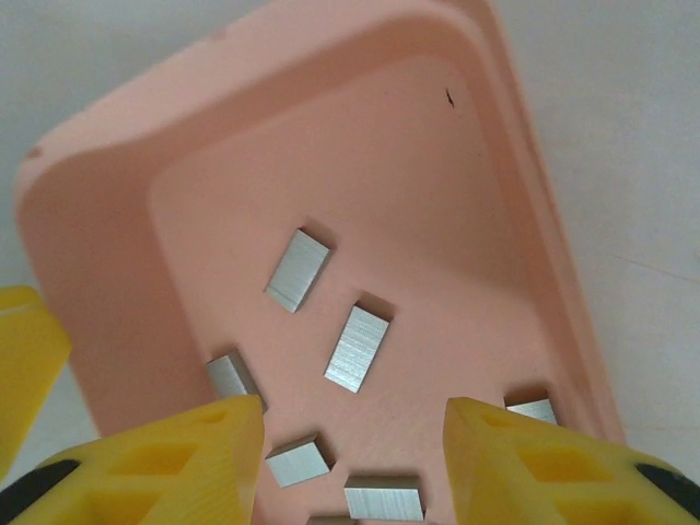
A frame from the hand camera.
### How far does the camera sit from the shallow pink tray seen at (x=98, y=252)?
134mm

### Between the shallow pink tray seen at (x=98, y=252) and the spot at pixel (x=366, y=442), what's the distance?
107mm

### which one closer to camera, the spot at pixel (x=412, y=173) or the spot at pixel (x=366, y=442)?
the spot at pixel (x=412, y=173)

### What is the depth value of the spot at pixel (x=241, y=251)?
146mm

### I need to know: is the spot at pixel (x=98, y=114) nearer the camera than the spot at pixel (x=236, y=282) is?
yes

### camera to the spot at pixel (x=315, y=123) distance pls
129mm

